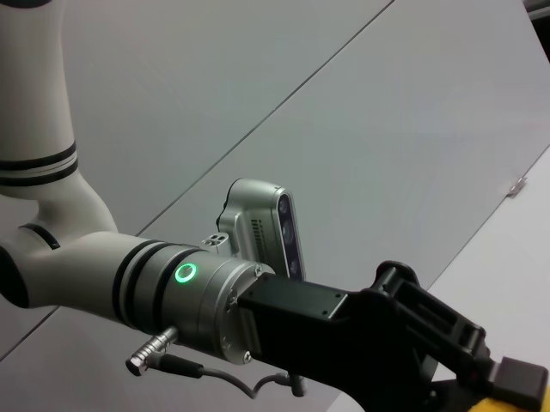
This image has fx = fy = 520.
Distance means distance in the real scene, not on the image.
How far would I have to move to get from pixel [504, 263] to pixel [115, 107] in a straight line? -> Approximately 59.8 centimeters
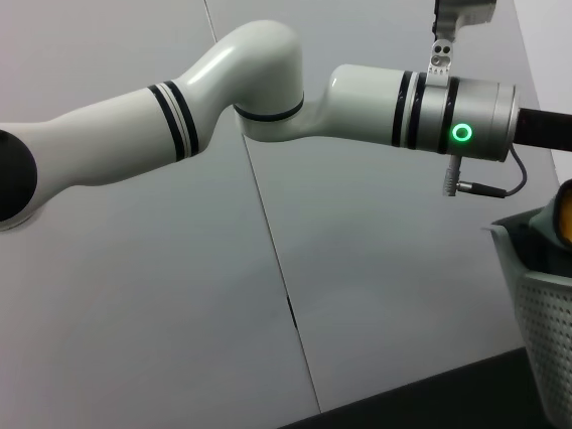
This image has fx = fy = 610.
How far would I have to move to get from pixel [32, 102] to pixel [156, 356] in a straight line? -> Approximately 33.2 centimeters
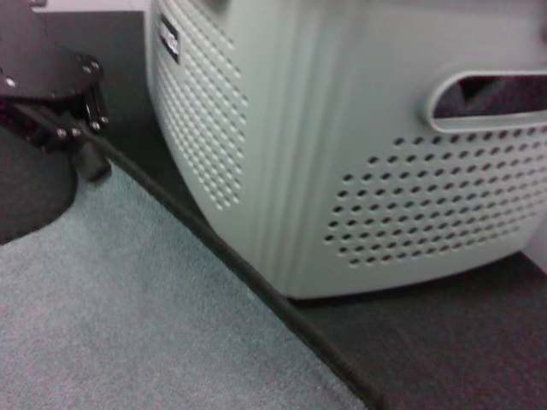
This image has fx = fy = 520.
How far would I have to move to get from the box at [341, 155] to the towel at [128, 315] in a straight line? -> Approximately 14.7 centimeters
